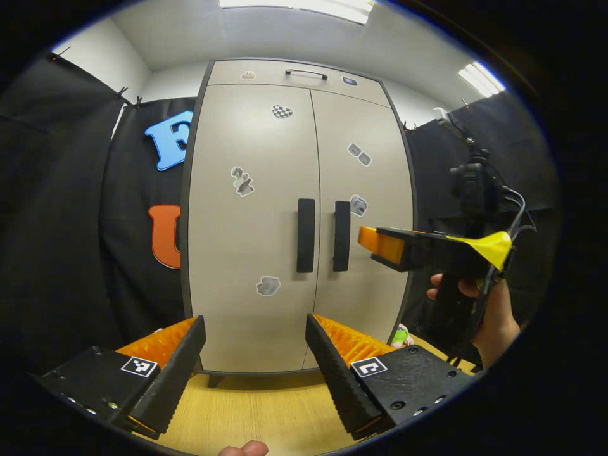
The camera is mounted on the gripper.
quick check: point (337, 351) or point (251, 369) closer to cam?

point (337, 351)

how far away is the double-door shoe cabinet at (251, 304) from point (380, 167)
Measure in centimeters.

~44.1 centimeters

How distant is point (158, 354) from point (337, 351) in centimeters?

~9.9 centimeters

